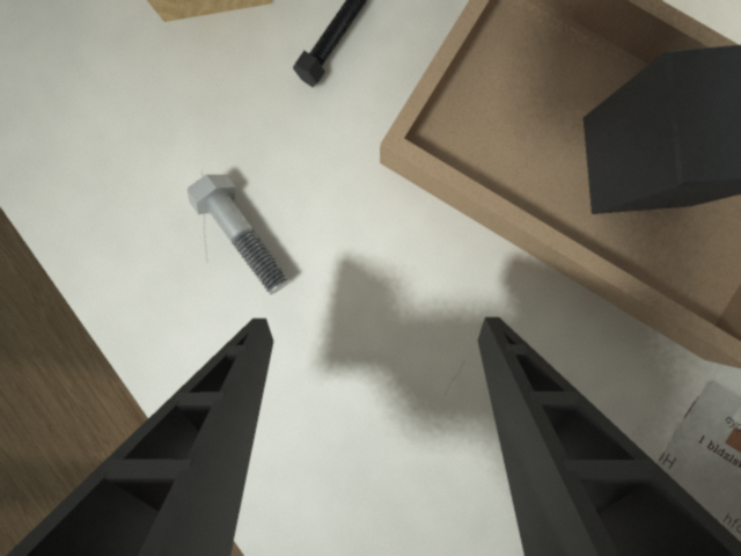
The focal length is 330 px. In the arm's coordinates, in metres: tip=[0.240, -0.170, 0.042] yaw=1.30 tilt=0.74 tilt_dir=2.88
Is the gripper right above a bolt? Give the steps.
Bolt: pixel (236, 228)
Where the gripper would land, going straight down: (375, 314)
Error right in the picture ≈ -0.062 m
Error up in the picture ≈ 0.039 m
Picture right, in the arm's axes = (cos(yaw), sin(yaw)) = (cos(1.30), sin(1.30)) = (0.267, 0.964)
Picture up, in the arm's axes = (-sin(yaw), cos(yaw)) = (-0.964, 0.267)
Move = error right × picture right + error up × picture up = -0.062 × (0.267, 0.964) + 0.039 × (-0.964, 0.267) = (-0.054, -0.049) m
New position = tip + move = (0.240, -0.170) + (-0.054, -0.049) = (0.186, -0.219) m
Length of the move = √((-0.054)² + (-0.049)²) = 0.073 m
Lined up (within 0.02 m)? 0.073 ≥ 0.02, so no
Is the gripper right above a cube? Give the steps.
Cube: pixel (668, 134)
Where the gripper would land, going straight down: (375, 314)
Error right in the picture ≈ 0.100 m
Error up in the picture ≈ 0.065 m
Picture right, in the arm's axes = (cos(yaw), sin(yaw)) = (cos(1.30), sin(1.30)) = (0.267, 0.964)
Picture up, in the arm's axes = (-sin(yaw), cos(yaw)) = (-0.964, 0.267)
Move = error right × picture right + error up × picture up = 0.100 × (0.267, 0.964) + 0.065 × (-0.964, 0.267) = (-0.036, 0.114) m
New position = tip + move = (0.240, -0.170) + (-0.036, 0.114) = (0.204, -0.056) m
Length of the move = √((-0.036)² + 0.114²) = 0.120 m
Lined up (within 0.02 m)? 0.120 ≥ 0.02, so no
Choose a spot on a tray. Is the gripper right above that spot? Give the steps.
Tray: pixel (541, 158)
Where the gripper would land, going straight down: (375, 314)
Error right in the picture ≈ 0.079 m
Error up in the picture ≈ 0.074 m
Picture right, in the arm's axes = (cos(yaw), sin(yaw)) = (cos(1.30), sin(1.30)) = (0.267, 0.964)
Picture up, in the arm's axes = (-sin(yaw), cos(yaw)) = (-0.964, 0.267)
Move = error right × picture right + error up × picture up = 0.079 × (0.267, 0.964) + 0.074 × (-0.964, 0.267) = (-0.050, 0.096) m
New position = tip + move = (0.240, -0.170) + (-0.050, 0.096) = (0.190, -0.074) m
Length of the move = √((-0.050)² + 0.096²) = 0.108 m
Lined up (within 0.02 m)? 0.108 ≥ 0.02, so no
